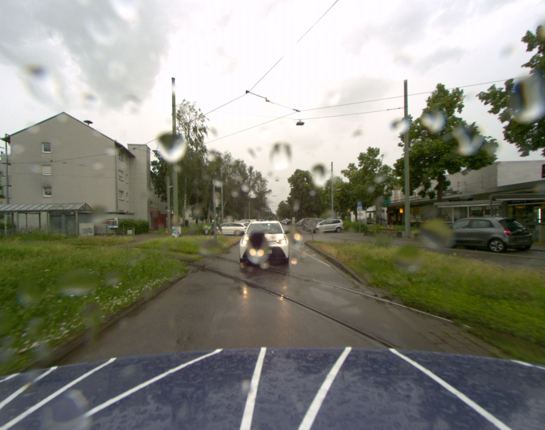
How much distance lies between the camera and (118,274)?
18.4 ft

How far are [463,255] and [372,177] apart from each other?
2333cm

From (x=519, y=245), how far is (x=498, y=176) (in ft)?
55.4

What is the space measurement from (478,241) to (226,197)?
37.4 m

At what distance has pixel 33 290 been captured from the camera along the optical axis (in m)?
3.92

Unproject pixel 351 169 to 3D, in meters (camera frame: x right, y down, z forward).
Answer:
(13.59, -7.89, 44.53)

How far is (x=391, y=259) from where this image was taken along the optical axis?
7145 millimetres

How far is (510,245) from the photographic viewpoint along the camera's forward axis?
10581mm

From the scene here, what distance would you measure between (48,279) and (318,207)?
62373 mm

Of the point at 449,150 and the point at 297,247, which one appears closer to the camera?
the point at 297,247

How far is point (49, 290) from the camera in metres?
4.13

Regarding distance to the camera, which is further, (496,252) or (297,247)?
(297,247)

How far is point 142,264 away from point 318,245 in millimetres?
8667

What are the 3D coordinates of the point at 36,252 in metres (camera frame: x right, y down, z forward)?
(-10.72, 1.70, 10.93)

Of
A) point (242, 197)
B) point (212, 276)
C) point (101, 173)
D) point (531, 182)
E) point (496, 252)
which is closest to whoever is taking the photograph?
point (212, 276)

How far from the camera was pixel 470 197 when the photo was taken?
26.1 m

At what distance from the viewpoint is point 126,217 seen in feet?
87.2

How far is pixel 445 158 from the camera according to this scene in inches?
786

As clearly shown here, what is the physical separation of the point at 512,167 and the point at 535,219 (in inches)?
190

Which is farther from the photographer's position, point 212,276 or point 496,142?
point 496,142

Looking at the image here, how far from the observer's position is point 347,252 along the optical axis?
30.0 ft

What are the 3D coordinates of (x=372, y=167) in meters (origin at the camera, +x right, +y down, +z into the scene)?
(13.83, -6.59, 35.58)

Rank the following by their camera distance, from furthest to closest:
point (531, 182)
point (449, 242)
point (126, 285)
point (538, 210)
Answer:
point (538, 210)
point (531, 182)
point (449, 242)
point (126, 285)
